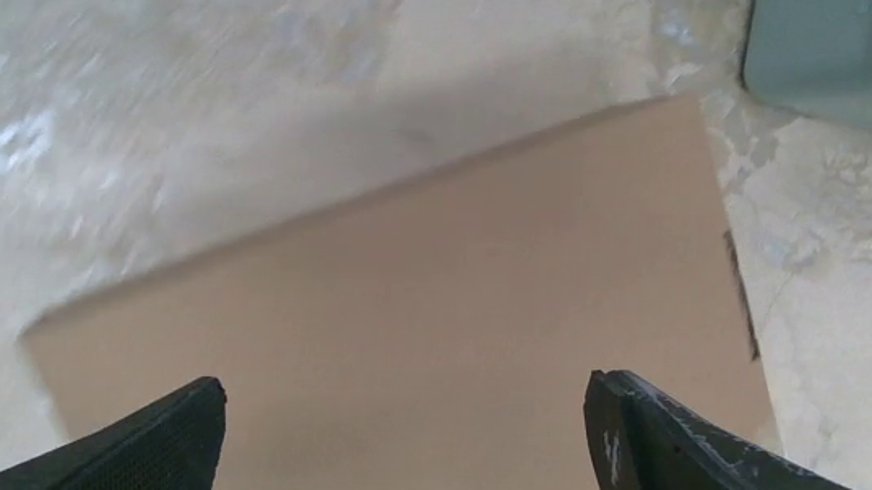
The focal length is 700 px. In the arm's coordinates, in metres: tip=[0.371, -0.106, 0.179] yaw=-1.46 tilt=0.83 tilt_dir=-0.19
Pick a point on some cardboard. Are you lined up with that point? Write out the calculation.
Cardboard: at (401, 326)
Spot straight below the gripper: (341, 319)
Gap right in the picture: about 0.022 m
Gap up in the picture: about -0.003 m
Picture right, in the arm's axes = (cos(yaw), sin(yaw)) = (cos(-1.46), sin(-1.46)) = (0.111, -0.994)
Picture up, in the arm's axes = (-sin(yaw), cos(yaw)) = (0.994, 0.111)
Move = gap right * picture right + gap up * picture up = 0.022 * (0.111, -0.994) + (-0.003) * (0.994, 0.111) = (-0.001, -0.022) m
Target = tip + move = (0.371, -0.106) + (-0.001, -0.022) = (0.370, -0.128) m
Length of the move = sqrt((-0.001)^2 + (-0.022)^2) = 0.022 m
Lined up (within 0.02 m)? 0.022 >= 0.02, so no
